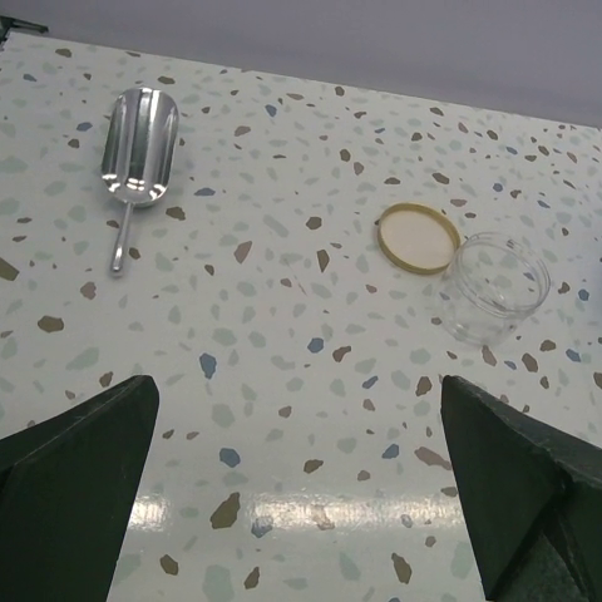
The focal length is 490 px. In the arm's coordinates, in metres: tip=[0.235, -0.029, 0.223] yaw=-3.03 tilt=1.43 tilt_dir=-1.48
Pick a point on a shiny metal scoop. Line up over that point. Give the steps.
Shiny metal scoop: at (142, 137)
Going straight down, the gripper lands at: (248, 519)
Offset right in the image ≈ -0.120 m
Offset up in the image ≈ 0.299 m
Image right, in the arm's axes = (cos(yaw), sin(yaw)) = (cos(-3.03), sin(-3.03)) = (-0.994, -0.111)
Image up, in the arm's axes = (-sin(yaw), cos(yaw)) = (0.111, -0.994)
Move = offset right × image right + offset up × image up = -0.120 × (-0.994, -0.111) + 0.299 × (0.111, -0.994) = (0.152, -0.284) m
New position = tip + move = (0.235, -0.029) + (0.152, -0.284) = (0.387, -0.313) m
Length of the move = √(0.152² + (-0.284)²) = 0.322 m
Lined up before moving (within 0.02 m)? 0.322 ≥ 0.02, so no
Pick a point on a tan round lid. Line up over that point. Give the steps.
Tan round lid: at (418, 238)
Going straight down, the gripper lands at: (248, 519)
Offset right in the image ≈ 0.149 m
Offset up in the image ≈ 0.268 m
Image right, in the arm's axes = (cos(yaw), sin(yaw)) = (cos(-3.03), sin(-3.03)) = (-0.994, -0.111)
Image up, in the arm's axes = (-sin(yaw), cos(yaw)) = (0.111, -0.994)
Move = offset right × image right + offset up × image up = 0.149 × (-0.994, -0.111) + 0.268 × (0.111, -0.994) = (-0.118, -0.283) m
New position = tip + move = (0.235, -0.029) + (-0.118, -0.283) = (0.117, -0.312) m
Length of the move = √((-0.118)² + (-0.283)²) = 0.307 m
Lined up before moving (within 0.02 m)? 0.307 ≥ 0.02, so no
